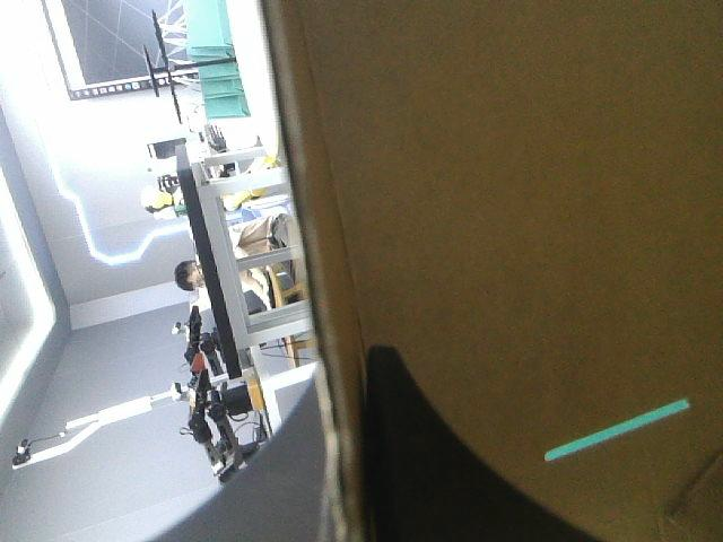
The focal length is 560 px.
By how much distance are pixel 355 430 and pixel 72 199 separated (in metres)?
5.237

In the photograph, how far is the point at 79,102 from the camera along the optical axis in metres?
4.514

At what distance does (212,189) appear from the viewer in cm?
184.5

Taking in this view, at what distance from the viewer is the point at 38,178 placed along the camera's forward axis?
4.643m

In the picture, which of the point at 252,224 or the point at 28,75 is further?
the point at 28,75

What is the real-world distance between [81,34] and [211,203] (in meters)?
3.158

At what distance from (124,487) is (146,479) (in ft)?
0.386

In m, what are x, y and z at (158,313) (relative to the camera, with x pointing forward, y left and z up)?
(5.106, 1.803, -0.640)

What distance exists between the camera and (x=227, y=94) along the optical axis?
2699 millimetres

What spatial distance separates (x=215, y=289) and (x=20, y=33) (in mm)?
3531

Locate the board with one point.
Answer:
[508,169]

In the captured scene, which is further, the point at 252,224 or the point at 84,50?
the point at 84,50

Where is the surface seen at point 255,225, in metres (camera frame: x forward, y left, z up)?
(2.974, 0.538, 0.096)

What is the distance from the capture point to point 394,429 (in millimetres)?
84

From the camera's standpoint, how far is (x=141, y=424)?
3.620 meters

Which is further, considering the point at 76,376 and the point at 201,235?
the point at 76,376

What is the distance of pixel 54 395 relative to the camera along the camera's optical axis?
425.1 cm

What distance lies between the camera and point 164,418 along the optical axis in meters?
3.637
